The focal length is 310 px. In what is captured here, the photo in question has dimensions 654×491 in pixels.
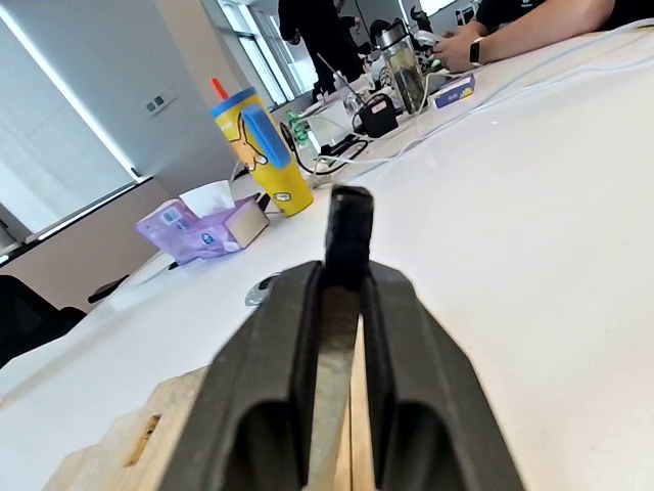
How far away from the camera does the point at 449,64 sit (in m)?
0.779

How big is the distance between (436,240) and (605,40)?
462mm

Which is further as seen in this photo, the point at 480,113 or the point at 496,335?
the point at 480,113

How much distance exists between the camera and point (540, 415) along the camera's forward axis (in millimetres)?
123

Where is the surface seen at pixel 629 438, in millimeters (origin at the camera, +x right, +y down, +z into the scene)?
(103, 61, 104)

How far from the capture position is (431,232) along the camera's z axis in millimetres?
261

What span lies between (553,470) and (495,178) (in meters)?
0.237

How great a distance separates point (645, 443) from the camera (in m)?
0.101

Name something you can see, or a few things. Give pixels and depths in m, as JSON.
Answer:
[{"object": "bar", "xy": [346, 231], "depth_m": 0.087}]

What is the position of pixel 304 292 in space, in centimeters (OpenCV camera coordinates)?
(-0.7, 0.8, 7.9)

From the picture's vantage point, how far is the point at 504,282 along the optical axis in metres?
0.184

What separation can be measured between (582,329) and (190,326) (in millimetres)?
341

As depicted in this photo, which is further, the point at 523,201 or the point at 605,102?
the point at 605,102

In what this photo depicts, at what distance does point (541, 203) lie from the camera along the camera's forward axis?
22.4 cm

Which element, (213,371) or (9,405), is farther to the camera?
(9,405)

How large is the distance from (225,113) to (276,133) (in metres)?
0.074

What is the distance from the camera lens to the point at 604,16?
51.9 centimetres

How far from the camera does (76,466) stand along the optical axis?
214 millimetres
